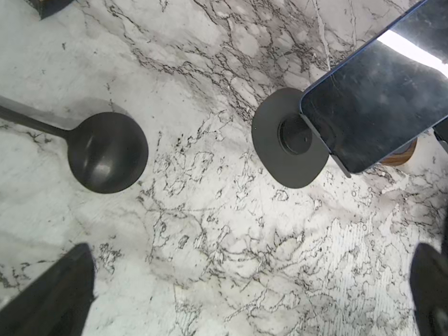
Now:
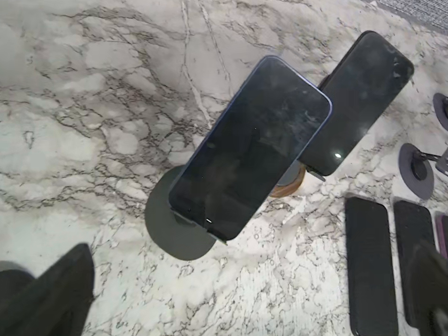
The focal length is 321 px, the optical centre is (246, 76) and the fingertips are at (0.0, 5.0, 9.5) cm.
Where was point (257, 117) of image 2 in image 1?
[439, 35]
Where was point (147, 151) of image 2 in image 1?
[266, 60]
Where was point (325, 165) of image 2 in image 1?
out of view
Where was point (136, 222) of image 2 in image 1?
[243, 125]
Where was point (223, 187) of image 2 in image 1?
[369, 107]
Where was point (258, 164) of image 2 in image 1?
[416, 96]
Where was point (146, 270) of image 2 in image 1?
[243, 177]
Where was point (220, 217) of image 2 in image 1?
[351, 142]
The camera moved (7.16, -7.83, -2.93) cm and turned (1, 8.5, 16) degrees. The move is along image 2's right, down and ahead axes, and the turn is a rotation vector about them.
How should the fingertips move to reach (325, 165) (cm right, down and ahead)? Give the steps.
In image 1: out of view, so can't triangulate
Depth ≈ 34.0 cm
Right of the camera ≈ 8.4 cm
Down from the camera ≈ 8.8 cm
Offset = (right, down, depth) − fingertips = (8.4, 8.8, 34.0) − (0.0, 5.0, 9.5) = (8.4, 3.8, 24.5) cm
Between the fingers? no
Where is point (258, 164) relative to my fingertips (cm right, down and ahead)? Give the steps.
In image 1: (416, 96)
Lens distortion: small
With the camera's turn undone = (416, 96) rotated by (-1, -8.5, -16) degrees = (359, 62)
Disparity in y = 62 − 164 = -102 px
Pixels from centre = 62 − 76 = -14 px
Depth = (focal length × move down − pixels from centre × move ahead) ÷ disparity = (321 × (-7.83) − (-14) × (-2.93)) ÷ (-102) = (-2513.43 − 41.02) ÷ (-102) = -2554.45 ÷ (-102) = 25.0 cm
Right of the camera ≈ 0.9 cm
Down from the camera ≈ 6.4 cm
Offset = (right, down, depth) − fingertips = (0.9, 6.4, 25.0) − (0.0, 5.0, 9.5) = (0.9, 1.4, 15.5) cm
Between the fingers? no
